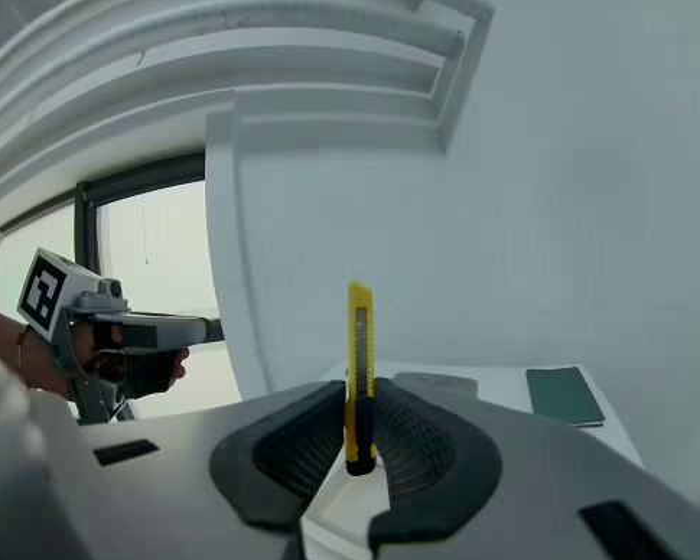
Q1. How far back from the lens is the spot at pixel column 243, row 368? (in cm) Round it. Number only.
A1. 73

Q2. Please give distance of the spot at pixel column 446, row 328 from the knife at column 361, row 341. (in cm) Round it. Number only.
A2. 96

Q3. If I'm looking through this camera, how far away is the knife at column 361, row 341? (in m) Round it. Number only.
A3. 0.11

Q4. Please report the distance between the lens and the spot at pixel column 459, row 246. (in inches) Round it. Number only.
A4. 37

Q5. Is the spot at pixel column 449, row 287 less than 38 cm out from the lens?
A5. Nope.

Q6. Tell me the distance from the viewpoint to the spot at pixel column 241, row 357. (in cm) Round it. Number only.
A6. 73

